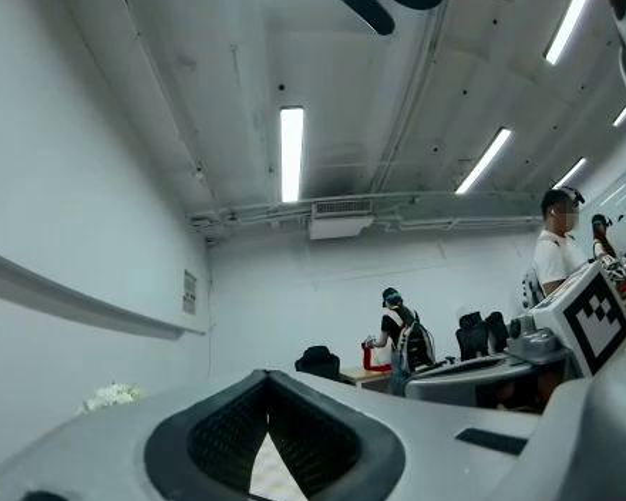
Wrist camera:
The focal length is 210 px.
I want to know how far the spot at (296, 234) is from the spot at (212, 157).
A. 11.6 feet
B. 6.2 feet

B

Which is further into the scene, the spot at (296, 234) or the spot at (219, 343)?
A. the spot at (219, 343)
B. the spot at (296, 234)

B

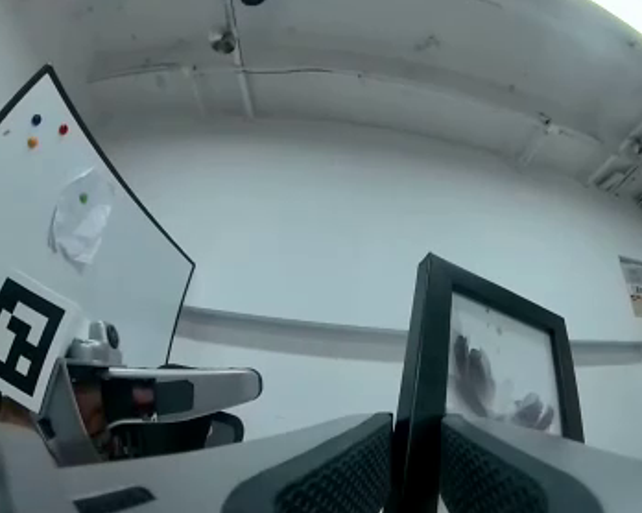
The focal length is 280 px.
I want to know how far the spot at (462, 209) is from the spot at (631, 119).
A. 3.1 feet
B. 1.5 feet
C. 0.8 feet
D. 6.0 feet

D

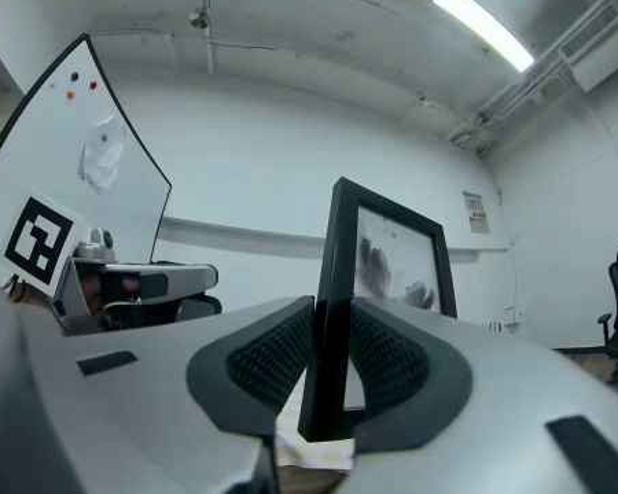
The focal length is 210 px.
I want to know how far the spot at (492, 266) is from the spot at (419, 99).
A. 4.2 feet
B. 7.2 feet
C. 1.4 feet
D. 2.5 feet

B

